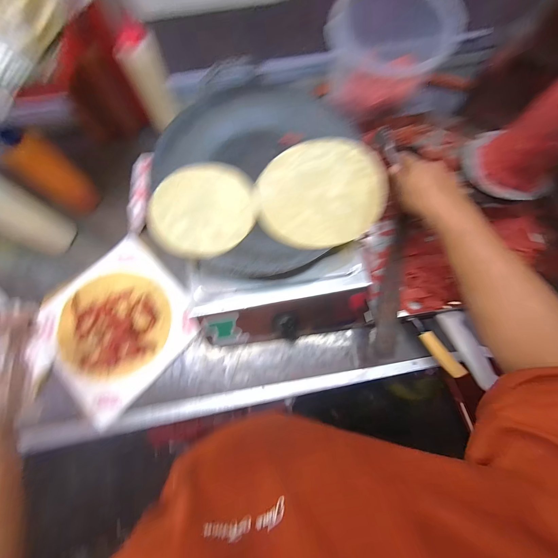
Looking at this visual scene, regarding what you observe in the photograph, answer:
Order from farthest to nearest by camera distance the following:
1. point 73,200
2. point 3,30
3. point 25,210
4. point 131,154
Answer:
1. point 131,154
2. point 73,200
3. point 25,210
4. point 3,30

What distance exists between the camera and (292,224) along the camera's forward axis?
39.5 centimetres

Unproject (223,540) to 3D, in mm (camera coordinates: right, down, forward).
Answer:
(-47, 221, 225)

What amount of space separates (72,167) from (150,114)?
206 mm

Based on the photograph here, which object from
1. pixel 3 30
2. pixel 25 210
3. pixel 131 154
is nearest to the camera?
pixel 3 30

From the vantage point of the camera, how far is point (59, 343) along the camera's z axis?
500 millimetres

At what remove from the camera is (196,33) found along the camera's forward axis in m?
0.678

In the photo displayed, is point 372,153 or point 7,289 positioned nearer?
point 372,153

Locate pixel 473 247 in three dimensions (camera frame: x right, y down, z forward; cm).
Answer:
(24.8, -4.0, 33.8)

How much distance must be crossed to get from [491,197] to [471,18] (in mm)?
779

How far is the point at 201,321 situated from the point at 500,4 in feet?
3.467

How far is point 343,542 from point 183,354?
383mm

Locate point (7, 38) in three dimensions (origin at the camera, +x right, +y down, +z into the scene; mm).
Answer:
(-289, -256, 282)

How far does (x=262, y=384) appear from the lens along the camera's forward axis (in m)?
0.474

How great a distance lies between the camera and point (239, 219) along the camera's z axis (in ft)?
1.317

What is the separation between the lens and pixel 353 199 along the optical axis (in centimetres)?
39.2

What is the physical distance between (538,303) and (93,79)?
80.8cm

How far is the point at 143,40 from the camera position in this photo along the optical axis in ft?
1.625

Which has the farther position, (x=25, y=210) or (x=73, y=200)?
(x=73, y=200)

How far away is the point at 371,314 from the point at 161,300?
15.51 inches

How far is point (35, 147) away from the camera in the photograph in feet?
1.524

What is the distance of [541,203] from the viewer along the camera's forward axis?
18.48 inches

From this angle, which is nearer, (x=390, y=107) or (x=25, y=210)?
(x=25, y=210)
